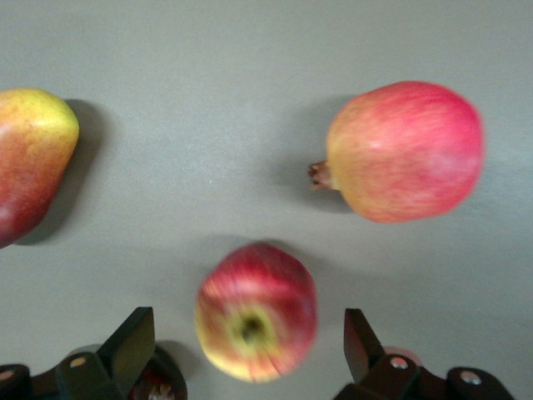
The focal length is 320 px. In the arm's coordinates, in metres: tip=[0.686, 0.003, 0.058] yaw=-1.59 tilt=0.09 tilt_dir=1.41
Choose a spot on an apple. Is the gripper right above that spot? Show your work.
Apple: pixel (256, 310)
Where the gripper would land: (248, 325)
Error right in the image ≈ 0.004 m
Error up in the image ≈ 0.008 m
Image right, in the arm's axes = (cos(yaw), sin(yaw)) = (cos(-1.59), sin(-1.59)) = (-0.019, -1.000)
Image up, in the arm's axes = (-sin(yaw), cos(yaw)) = (1.000, -0.019)
Move = error right × image right + error up × image up = 0.004 × (-0.019, -1.000) + 0.008 × (1.000, -0.019) = (0.008, -0.004) m
Goal = tip + move = (0.686, 0.003) + (0.008, -0.004) = (0.694, -0.001) m
Length of the move = √(0.008² + (-0.004)²) = 0.009 m
Lined up (within 0.02 m)? 0.009 < 0.02, so yes
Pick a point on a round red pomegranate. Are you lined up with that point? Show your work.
Round red pomegranate: pixel (405, 152)
Where the gripper would land: (248, 325)
Error right in the image ≈ 0.073 m
Error up in the image ≈ 0.084 m
Image right, in the arm's axes = (cos(yaw), sin(yaw)) = (cos(-1.59), sin(-1.59)) = (-0.019, -1.000)
Image up, in the arm's axes = (-sin(yaw), cos(yaw)) = (1.000, -0.019)
Move = error right × image right + error up × image up = 0.073 × (-0.019, -1.000) + 0.084 × (1.000, -0.019) = (0.083, -0.075) m
Goal = tip + move = (0.686, 0.003) + (0.083, -0.075) = (0.769, -0.072) m
Length of the move = √(0.083² + (-0.075)²) = 0.112 m
Lined up (within 0.02 m)? 0.112 ≥ 0.02, so no
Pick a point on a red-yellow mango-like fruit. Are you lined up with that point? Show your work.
Red-yellow mango-like fruit: pixel (29, 162)
Where the gripper would land: (248, 325)
Error right in the image ≈ -0.132 m
Error up in the image ≈ 0.086 m
Image right, in the arm's axes = (cos(yaw), sin(yaw)) = (cos(-1.59), sin(-1.59)) = (-0.019, -1.000)
Image up, in the arm's axes = (-sin(yaw), cos(yaw)) = (1.000, -0.019)
Move = error right × image right + error up × image up = -0.132 × (-0.019, -1.000) + 0.086 × (1.000, -0.019) = (0.089, 0.130) m
Goal = tip + move = (0.686, 0.003) + (0.089, 0.130) = (0.775, 0.133) m
Length of the move = √(0.089² + 0.130²) = 0.158 m
Lined up (within 0.02 m)? 0.158 ≥ 0.02, so no
